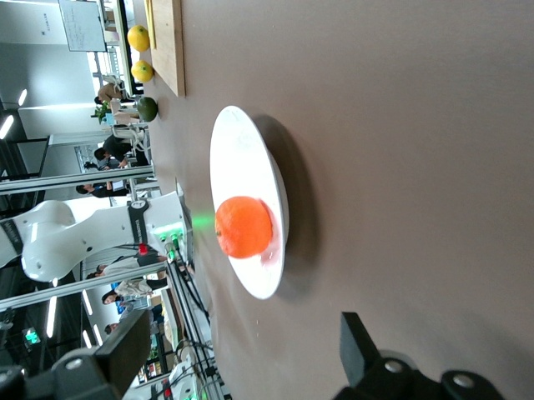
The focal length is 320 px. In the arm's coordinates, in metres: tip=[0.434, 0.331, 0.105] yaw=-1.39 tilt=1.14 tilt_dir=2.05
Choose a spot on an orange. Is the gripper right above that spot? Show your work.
Orange: at (244, 225)
Spot straight below the gripper: (400, 264)
Error right in the image ≈ -0.175 m
Error up in the image ≈ -0.039 m, ignoring height (the point only appears above the landing spot because of the viewpoint)
Image right, in the arm's axes = (cos(yaw), sin(yaw)) = (cos(-1.39), sin(-1.39)) = (0.180, -0.984)
Image up, in the arm's axes = (-sin(yaw), cos(yaw)) = (0.984, 0.180)
Move = error right × image right + error up × image up = -0.175 × (0.180, -0.984) + (-0.039) × (0.984, 0.180) = (-0.070, 0.165) m
New position = tip + move = (0.434, 0.331) + (-0.070, 0.165) = (0.364, 0.496) m
Length of the move = √((-0.070)² + 0.165²) = 0.179 m
Lined up (within 0.02 m)? 0.179 ≥ 0.02, so no
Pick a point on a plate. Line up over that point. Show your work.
Plate: at (244, 168)
Spot straight below the gripper: (400, 264)
Error right in the image ≈ -0.237 m
Error up in the image ≈ 0.006 m
Image right, in the arm's axes = (cos(yaw), sin(yaw)) = (cos(-1.39), sin(-1.39)) = (0.180, -0.984)
Image up, in the arm's axes = (-sin(yaw), cos(yaw)) = (0.984, 0.180)
Move = error right × image right + error up × image up = -0.237 × (0.180, -0.984) + 0.006 × (0.984, 0.180) = (-0.037, 0.234) m
New position = tip + move = (0.434, 0.331) + (-0.037, 0.234) = (0.397, 0.565) m
Length of the move = √((-0.037)² + 0.234²) = 0.237 m
Lined up already (within 0.02 m)? 0.237 ≥ 0.02, so no
